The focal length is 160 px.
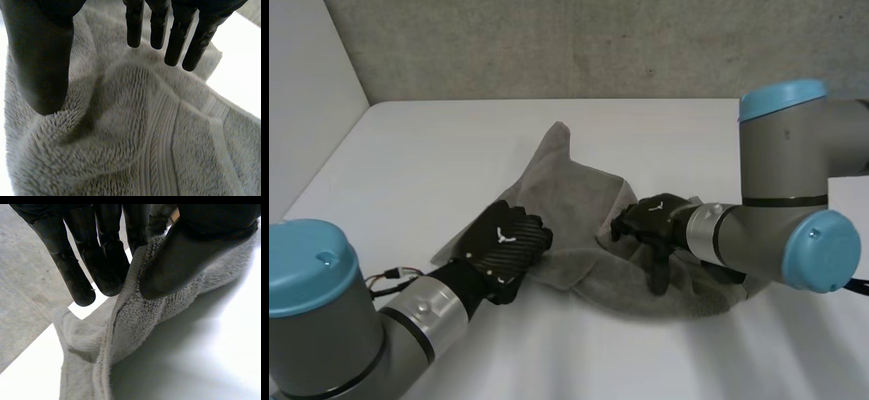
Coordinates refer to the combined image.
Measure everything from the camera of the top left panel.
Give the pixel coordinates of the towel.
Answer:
[143, 142]

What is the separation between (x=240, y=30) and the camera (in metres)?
0.46

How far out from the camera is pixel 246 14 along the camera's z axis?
532 mm

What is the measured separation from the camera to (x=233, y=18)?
508 mm

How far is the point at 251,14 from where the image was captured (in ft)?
1.70

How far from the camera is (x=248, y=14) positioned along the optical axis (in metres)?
0.53

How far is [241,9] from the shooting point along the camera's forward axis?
21.16 inches
